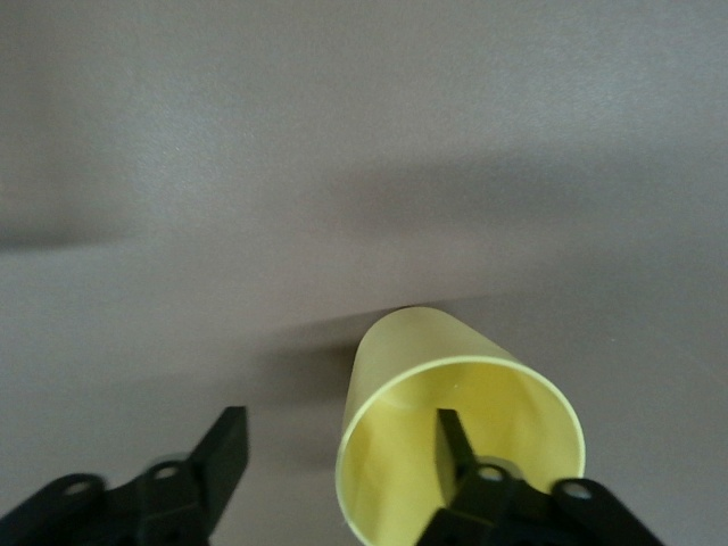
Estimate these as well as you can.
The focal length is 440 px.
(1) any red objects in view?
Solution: No, nothing red.
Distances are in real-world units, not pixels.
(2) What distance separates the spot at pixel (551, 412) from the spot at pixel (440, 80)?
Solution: about 5.3 inches
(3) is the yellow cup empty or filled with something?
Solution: It's empty apart from the gripper finger reaching over its opening.
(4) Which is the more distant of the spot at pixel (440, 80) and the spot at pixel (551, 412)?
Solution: the spot at pixel (440, 80)
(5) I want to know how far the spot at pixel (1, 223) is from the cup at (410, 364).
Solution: about 7.1 inches
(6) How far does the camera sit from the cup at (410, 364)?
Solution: about 5.1 inches
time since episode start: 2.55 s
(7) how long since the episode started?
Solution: 2.55 s
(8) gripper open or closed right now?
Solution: Open.
